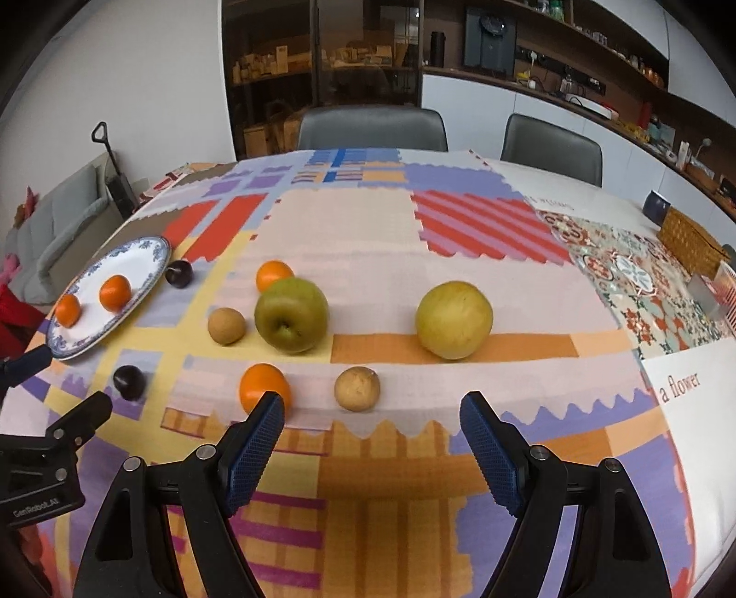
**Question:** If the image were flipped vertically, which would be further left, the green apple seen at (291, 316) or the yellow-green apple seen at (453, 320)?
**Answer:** the green apple

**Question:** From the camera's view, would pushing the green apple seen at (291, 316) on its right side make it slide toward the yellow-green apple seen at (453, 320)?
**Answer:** no

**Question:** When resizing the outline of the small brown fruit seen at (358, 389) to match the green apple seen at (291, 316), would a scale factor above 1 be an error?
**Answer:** no

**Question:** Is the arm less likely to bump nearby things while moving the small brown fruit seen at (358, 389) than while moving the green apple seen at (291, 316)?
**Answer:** yes

